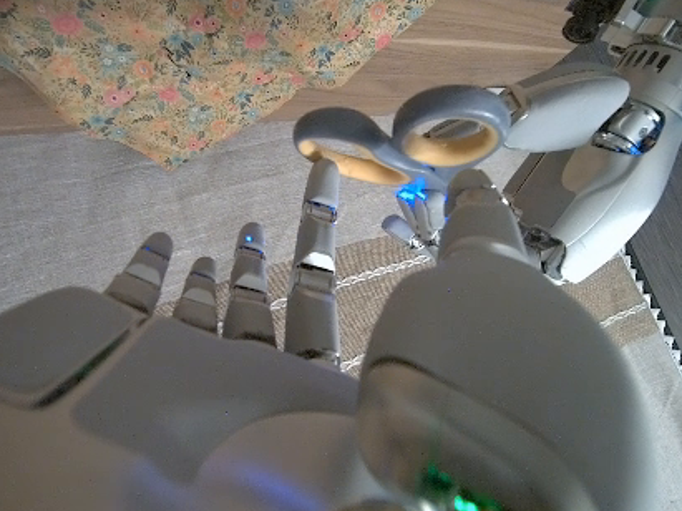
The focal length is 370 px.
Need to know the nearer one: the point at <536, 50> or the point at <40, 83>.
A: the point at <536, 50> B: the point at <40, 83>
B
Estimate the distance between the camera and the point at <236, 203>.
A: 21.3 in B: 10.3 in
A
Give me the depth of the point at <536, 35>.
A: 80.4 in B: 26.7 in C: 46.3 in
B
